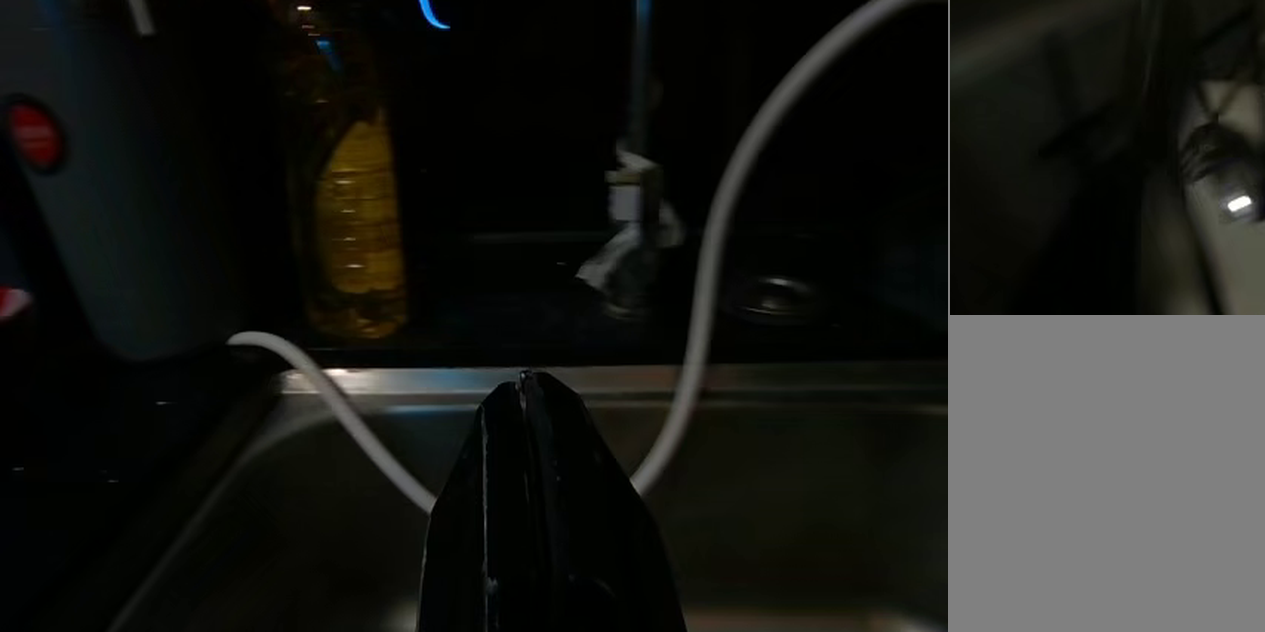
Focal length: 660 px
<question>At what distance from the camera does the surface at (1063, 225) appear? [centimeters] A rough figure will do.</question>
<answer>9 cm.</answer>
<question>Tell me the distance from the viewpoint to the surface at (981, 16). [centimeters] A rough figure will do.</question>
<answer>41 cm.</answer>
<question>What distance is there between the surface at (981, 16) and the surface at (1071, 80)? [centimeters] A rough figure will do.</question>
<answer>7 cm.</answer>
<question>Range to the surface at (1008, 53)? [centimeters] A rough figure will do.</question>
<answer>42 cm.</answer>
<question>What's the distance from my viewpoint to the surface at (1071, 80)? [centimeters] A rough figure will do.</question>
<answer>43 cm.</answer>
